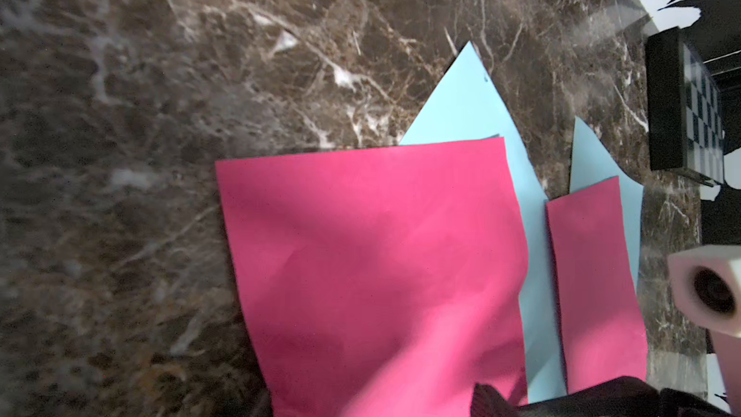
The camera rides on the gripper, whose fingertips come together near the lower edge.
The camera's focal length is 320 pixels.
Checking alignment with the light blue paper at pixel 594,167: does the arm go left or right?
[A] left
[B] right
[B]
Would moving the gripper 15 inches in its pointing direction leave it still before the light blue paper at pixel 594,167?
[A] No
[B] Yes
[A]
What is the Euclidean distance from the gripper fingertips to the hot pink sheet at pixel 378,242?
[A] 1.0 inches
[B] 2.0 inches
[B]
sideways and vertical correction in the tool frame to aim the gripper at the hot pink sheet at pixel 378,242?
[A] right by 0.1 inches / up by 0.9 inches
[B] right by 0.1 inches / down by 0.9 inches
[A]
